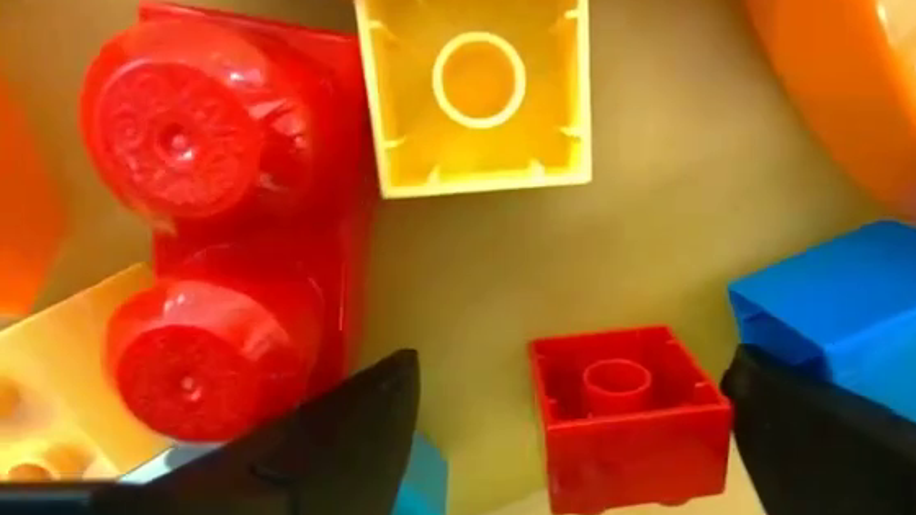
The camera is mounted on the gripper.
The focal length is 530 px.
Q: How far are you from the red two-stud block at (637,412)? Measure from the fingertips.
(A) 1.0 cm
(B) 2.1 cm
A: (B)
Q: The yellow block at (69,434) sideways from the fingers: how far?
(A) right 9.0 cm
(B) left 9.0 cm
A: (B)
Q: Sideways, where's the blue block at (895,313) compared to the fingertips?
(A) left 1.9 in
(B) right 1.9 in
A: (B)
